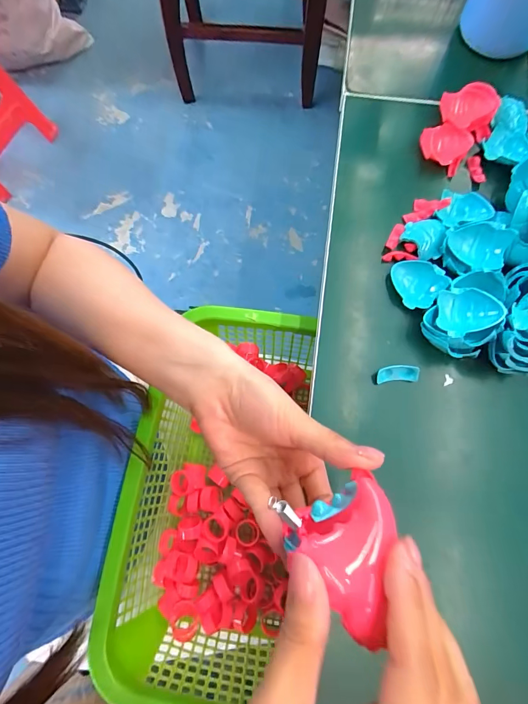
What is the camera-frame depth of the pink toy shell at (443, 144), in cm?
32.1
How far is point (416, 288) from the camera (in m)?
0.286
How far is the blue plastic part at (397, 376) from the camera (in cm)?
28.2
